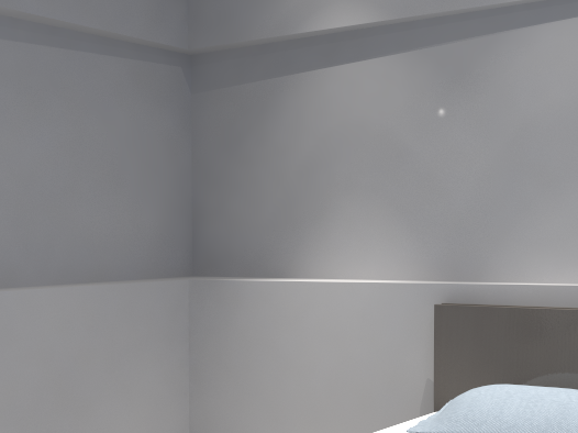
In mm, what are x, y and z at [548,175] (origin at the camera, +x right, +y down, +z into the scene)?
(1004, -159, 3745)

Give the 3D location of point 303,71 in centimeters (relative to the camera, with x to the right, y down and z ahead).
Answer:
(7, -66, 443)

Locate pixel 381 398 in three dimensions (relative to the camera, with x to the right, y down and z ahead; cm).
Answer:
(38, 74, 398)

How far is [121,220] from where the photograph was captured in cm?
445

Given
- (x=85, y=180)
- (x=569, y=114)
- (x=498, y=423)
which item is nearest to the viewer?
(x=498, y=423)

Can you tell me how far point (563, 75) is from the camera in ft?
12.2

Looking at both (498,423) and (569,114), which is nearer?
(498,423)

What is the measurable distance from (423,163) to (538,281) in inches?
27.3

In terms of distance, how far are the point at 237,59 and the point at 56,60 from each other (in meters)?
0.91

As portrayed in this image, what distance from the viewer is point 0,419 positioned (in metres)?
3.70

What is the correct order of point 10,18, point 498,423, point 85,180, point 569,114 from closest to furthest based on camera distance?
point 498,423, point 569,114, point 10,18, point 85,180

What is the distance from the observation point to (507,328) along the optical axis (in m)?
3.61

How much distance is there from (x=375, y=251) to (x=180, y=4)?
1.54 m

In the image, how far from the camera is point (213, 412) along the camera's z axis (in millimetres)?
4393

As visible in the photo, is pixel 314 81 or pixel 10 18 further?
pixel 314 81

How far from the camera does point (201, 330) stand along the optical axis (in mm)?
4430

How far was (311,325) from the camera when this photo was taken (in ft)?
13.6

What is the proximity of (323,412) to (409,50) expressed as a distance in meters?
1.57

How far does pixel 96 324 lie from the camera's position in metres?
4.05

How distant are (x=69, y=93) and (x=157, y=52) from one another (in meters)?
0.60

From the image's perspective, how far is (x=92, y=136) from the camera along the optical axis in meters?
4.31

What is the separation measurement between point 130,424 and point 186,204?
1.13 metres

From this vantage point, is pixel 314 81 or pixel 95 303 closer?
pixel 95 303
